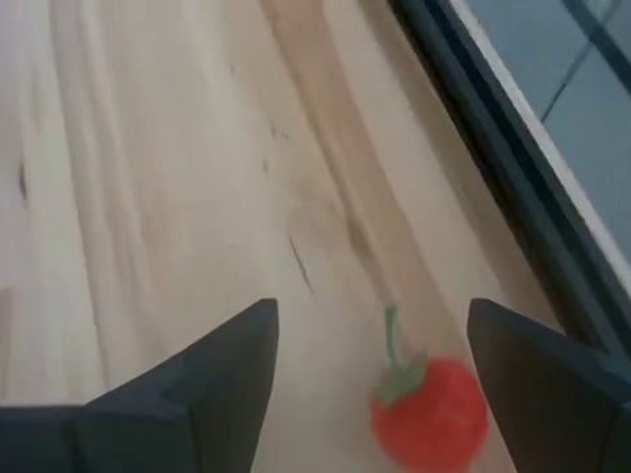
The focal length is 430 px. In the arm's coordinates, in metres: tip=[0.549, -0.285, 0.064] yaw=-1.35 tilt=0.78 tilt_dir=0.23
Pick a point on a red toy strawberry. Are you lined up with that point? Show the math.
Red toy strawberry: at (431, 410)
Spot straight below the gripper: (368, 352)
Offset right in the picture ≈ 0.017 m
Offset up in the picture ≈ -0.023 m
Picture right, in the arm's axes = (cos(yaw), sin(yaw)) = (cos(-1.35), sin(-1.35)) = (0.219, -0.976)
Picture up, in the arm's axes = (-sin(yaw), cos(yaw)) = (0.976, 0.219)
Move = offset right × picture right + offset up × picture up = 0.017 × (0.219, -0.976) + (-0.023) × (0.976, 0.219) = (-0.019, -0.022) m
Goal = tip + move = (0.549, -0.285) + (-0.019, -0.022) = (0.530, -0.307) m
Length of the move = √((-0.019)² + (-0.022)²) = 0.029 m
Lined up (within 0.02 m)? 0.029 ≥ 0.02, so no
